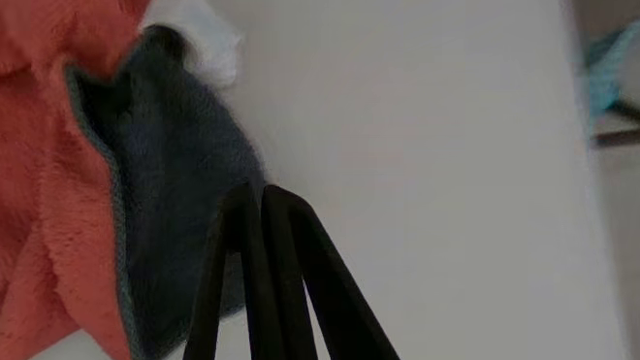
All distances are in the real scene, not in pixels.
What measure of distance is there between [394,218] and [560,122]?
3.24 inches

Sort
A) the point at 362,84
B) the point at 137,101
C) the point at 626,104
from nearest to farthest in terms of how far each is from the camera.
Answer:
the point at 137,101
the point at 362,84
the point at 626,104

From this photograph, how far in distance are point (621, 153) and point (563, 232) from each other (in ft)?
3.438

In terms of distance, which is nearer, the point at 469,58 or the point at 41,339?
the point at 41,339

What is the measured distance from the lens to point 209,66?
0.745 ft

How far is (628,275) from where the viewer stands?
1.233 m

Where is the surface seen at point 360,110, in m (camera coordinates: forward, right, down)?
(0.266, 0.015, -0.028)

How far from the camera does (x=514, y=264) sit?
0.280 metres

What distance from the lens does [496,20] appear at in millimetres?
280

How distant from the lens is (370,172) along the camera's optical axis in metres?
0.267

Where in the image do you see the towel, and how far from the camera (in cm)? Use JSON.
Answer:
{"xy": [51, 166], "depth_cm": 21.1}

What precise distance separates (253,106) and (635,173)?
1.152 metres

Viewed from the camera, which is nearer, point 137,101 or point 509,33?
point 137,101

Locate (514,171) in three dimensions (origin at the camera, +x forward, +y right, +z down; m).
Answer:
(0.280, 0.080, -0.003)

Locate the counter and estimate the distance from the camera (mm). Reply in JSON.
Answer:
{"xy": [422, 166], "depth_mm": 272}

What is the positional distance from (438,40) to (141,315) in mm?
165

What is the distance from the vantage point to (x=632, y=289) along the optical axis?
1235mm

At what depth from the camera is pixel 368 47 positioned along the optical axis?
0.268 meters

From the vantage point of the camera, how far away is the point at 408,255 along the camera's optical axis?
27.0 centimetres
